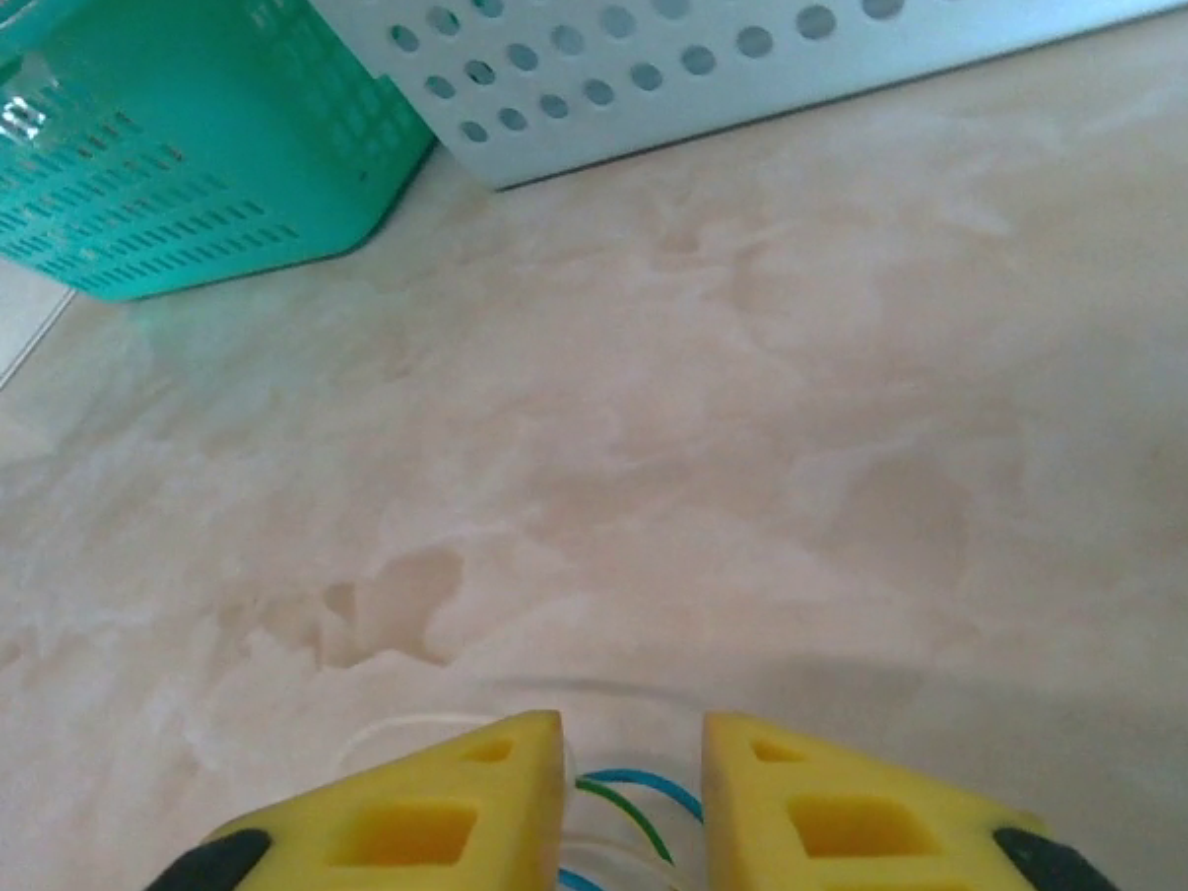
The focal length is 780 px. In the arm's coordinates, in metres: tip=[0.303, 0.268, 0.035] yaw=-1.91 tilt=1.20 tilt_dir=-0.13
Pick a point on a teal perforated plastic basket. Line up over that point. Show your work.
Teal perforated plastic basket: pixel (194, 133)
Spot straight below the gripper: (718, 805)
Gap right in the picture ≈ -0.117 m
Gap up in the picture ≈ 0.181 m
Picture right, in the arm's axes = (cos(yaw), sin(yaw)) = (cos(-1.91), sin(-1.91)) = (-0.333, -0.943)
Picture up, in the arm's axes = (-sin(yaw), cos(yaw)) = (0.943, -0.333)
Move = gap right × picture right + gap up × picture up = -0.117 × (-0.333, -0.943) + 0.181 × (0.943, -0.333) = (0.210, 0.050) m
Goal = tip + move = (0.303, 0.268) + (0.210, 0.050) = (0.513, 0.318) m
Distance to move = √(0.210² + 0.050²) = 0.216 m
Lined up before the move (within 0.02 m)? 0.216 ≥ 0.02, so no
